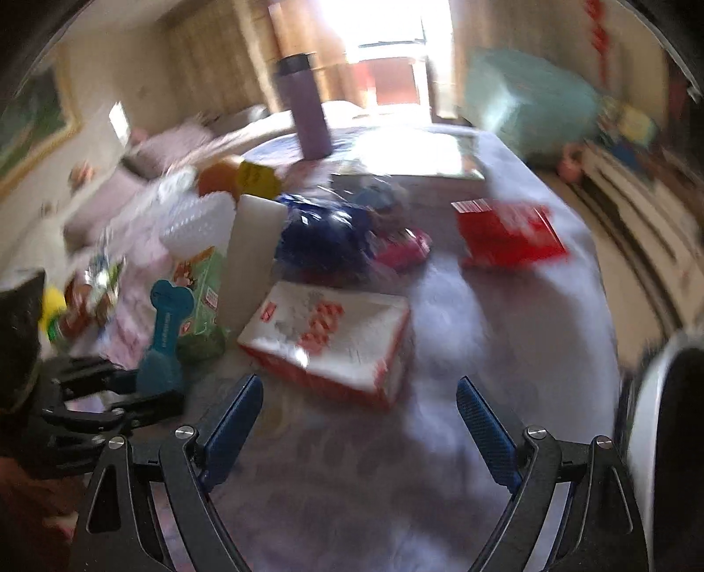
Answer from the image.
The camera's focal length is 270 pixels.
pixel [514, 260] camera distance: 6.0 inches
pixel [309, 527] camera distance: 3.6 inches
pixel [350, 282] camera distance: 7.2 inches
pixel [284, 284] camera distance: 6.1 inches
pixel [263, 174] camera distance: 11.0 inches
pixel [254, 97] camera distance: 66.6 inches
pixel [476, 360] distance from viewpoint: 5.1 inches
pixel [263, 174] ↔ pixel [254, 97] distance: 88.5 inches
